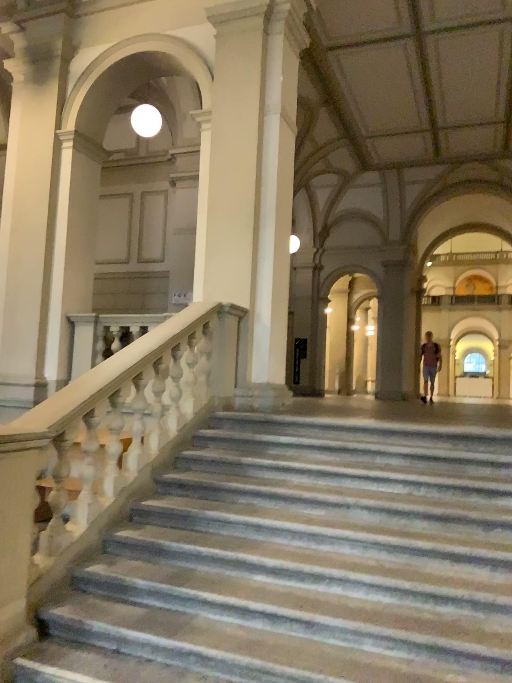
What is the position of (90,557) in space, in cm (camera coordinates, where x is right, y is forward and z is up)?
(-104, 359, -137)

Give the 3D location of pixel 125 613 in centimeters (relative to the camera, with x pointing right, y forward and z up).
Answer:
(-73, 315, -151)

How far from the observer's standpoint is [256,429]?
5.00m

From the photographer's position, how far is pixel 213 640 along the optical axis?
2.90m

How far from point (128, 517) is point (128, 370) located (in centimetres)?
101

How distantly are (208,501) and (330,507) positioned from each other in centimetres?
86

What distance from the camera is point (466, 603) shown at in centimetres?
298

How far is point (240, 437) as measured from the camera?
488cm

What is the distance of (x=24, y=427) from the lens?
2984 mm

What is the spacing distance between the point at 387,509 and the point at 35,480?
86.8 inches

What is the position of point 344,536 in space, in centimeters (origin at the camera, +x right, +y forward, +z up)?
(54, 356, -123)

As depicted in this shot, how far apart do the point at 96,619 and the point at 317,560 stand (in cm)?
128

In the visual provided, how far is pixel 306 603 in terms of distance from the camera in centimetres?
311

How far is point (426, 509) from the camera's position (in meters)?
3.73

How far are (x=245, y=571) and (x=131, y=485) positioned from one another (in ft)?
3.85

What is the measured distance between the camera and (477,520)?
140 inches

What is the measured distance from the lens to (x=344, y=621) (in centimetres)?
297

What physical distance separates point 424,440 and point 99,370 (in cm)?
254
